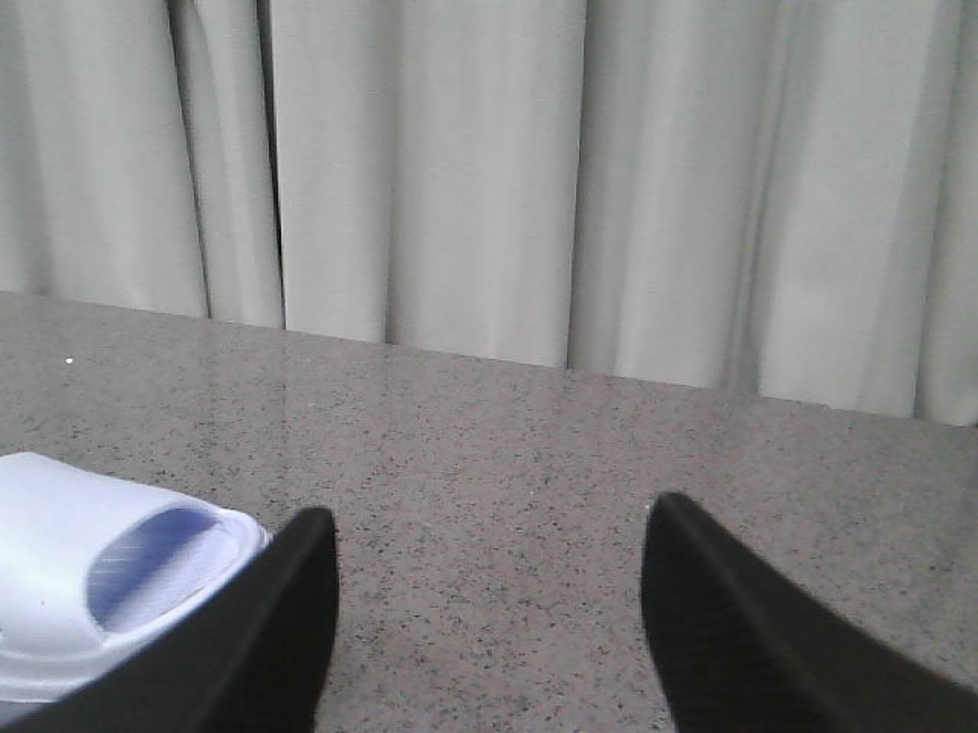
Along the direction of approach, how far does the slipper at (107, 558) lie ahead of the tips?
13.2 cm.
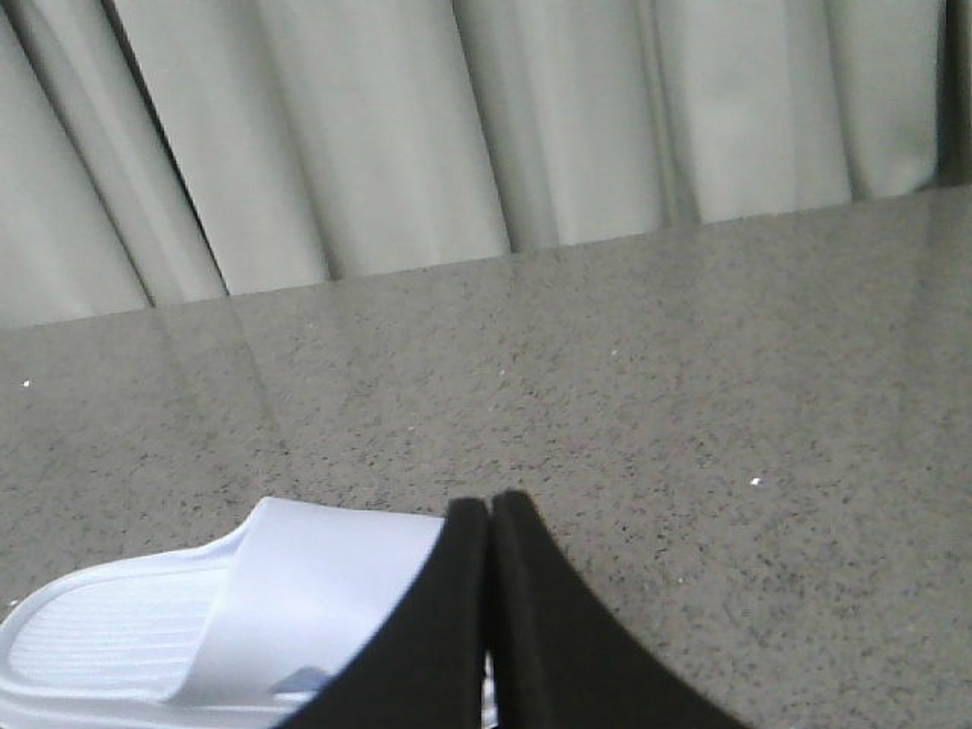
Along the direction of approach, how far does the slipper at (231, 631) lie ahead of the tips?
11.0 cm.
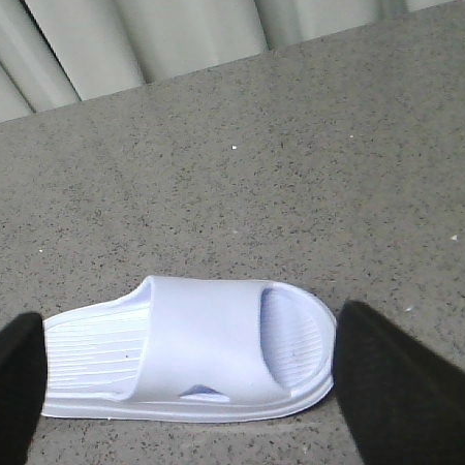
Along the direction of approach, how far does the slipper at (182, 350) lie ahead of the tips?
17.0 cm.
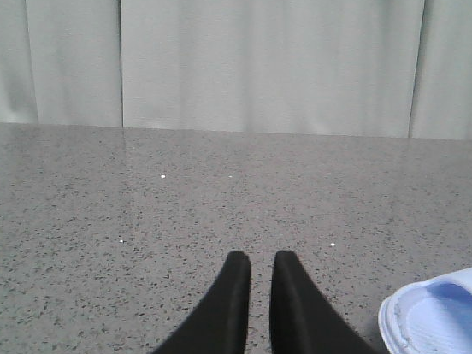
Along the direction of approach, how far does the slipper at (457, 327) lie ahead of the tips?
8.5 cm.
